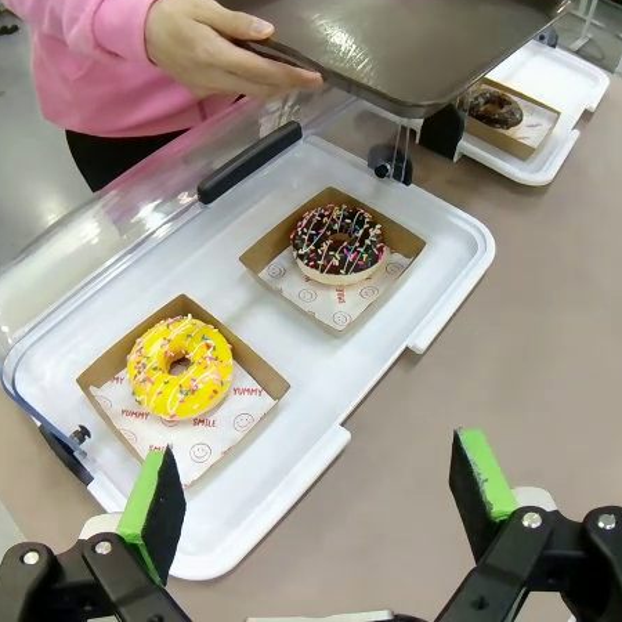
Suppose the sprinkled donut located at [336, 241] stays put and the yellow donut located at [185, 394] gets nudged away from it. Seen from the camera, does the yellow donut located at [185, 394] slide right or left?
[A] left [B] right
[A] left
Viewing this image upside down (turned, not mirrored), which side of the sprinkled donut located at [336, 241] is the yellow donut located at [185, 394] on, right or left?
[A] left [B] right
[B] right
Taking image rows numbered from the top, is the row of the sprinkled donut located at [336, 241] minus the row of the yellow donut located at [185, 394] positive or negative?
[A] negative [B] positive
[A] negative
